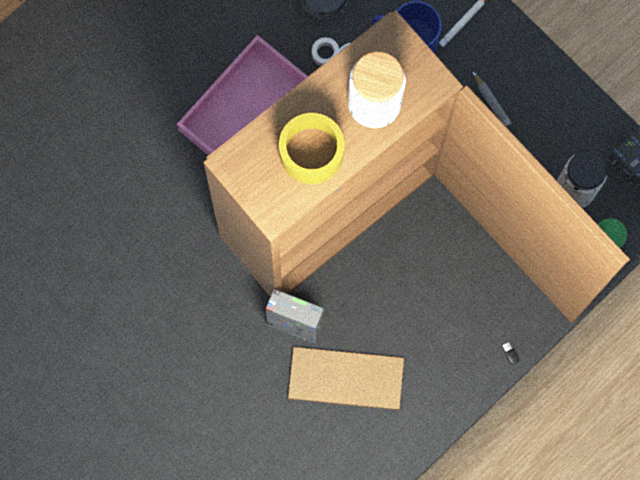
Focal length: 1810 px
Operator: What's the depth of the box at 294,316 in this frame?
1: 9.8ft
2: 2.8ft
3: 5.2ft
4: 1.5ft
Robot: 1
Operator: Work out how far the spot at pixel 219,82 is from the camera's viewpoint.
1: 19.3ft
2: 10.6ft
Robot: 2
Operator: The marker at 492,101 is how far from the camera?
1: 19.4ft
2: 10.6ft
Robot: 2
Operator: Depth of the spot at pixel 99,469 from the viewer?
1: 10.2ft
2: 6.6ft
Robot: 1
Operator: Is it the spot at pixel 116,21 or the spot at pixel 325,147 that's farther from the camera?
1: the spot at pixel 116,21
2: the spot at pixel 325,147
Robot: 1
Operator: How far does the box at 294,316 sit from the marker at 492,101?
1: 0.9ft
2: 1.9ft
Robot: 2
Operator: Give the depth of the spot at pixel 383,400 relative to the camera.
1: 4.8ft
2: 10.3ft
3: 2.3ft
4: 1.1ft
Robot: 2
